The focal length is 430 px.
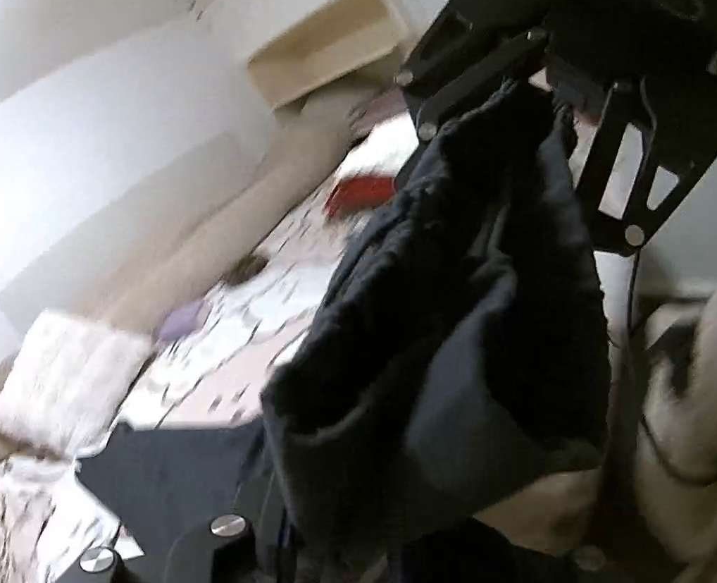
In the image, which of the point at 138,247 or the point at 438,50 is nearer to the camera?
the point at 438,50

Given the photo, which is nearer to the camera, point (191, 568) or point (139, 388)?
point (191, 568)

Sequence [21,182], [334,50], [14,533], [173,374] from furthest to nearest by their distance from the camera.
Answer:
1. [334,50]
2. [21,182]
3. [173,374]
4. [14,533]

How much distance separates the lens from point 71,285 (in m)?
1.19

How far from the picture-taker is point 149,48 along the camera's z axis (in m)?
1.36

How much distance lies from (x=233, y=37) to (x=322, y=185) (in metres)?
0.86

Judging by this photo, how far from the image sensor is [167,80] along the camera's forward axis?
4.673ft

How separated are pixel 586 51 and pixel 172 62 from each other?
1.77 meters

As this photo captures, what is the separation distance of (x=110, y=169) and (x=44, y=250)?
14.52 inches

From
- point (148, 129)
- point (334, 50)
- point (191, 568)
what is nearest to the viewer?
point (191, 568)

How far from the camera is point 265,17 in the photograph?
57.78 inches

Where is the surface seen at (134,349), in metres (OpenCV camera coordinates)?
(-0.568, 0.139, 0.985)

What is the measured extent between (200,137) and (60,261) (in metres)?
0.71

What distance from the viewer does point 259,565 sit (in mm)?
70

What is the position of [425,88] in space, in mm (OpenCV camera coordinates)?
(25, -76, 148)

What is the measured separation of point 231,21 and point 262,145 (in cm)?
61.1

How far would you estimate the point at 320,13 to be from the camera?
1.38 meters

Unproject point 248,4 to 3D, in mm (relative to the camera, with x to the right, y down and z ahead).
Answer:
(-430, -1198, 1457)

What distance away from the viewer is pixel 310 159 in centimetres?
153.7

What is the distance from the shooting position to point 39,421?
0.75 meters

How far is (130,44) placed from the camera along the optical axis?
1.30 meters

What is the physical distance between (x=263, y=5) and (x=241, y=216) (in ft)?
3.00

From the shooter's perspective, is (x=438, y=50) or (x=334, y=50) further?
(x=334, y=50)
